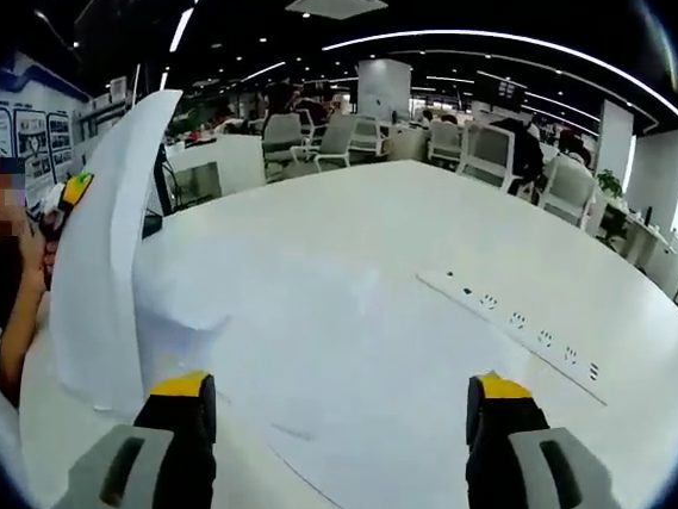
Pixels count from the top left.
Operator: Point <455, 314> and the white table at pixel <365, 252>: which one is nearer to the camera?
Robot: point <455, 314>
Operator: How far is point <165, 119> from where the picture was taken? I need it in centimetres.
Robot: 13.8 cm
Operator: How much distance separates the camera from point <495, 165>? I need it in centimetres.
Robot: 162.4 cm
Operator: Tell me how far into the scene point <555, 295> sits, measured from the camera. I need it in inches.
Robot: 10.0 in
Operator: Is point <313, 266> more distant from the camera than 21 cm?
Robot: yes
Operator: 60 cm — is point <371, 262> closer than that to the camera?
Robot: yes
